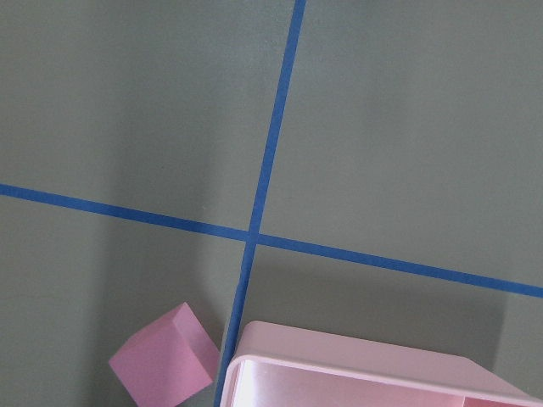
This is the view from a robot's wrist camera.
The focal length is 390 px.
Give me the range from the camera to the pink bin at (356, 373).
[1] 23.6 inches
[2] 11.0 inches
2
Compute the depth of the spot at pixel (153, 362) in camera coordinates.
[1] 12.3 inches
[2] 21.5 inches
1
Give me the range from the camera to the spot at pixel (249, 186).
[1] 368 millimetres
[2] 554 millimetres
1
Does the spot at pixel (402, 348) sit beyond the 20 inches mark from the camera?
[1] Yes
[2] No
2
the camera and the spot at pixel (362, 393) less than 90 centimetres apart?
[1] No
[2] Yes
2
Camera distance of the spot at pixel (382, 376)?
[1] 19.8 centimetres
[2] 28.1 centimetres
2
